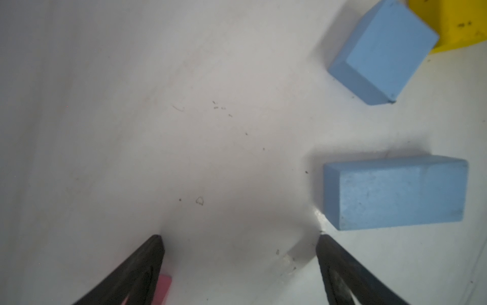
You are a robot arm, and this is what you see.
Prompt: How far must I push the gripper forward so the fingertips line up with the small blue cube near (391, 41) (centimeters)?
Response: ~2.1 cm

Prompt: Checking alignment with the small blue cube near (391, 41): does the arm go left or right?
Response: right

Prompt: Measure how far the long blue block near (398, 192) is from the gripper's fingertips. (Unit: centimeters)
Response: ~8.1 cm

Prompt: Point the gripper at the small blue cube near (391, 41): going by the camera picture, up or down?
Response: up

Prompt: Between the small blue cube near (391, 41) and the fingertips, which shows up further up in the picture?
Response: the small blue cube near (391, 41)

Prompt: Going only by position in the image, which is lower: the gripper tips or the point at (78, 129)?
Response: the gripper tips

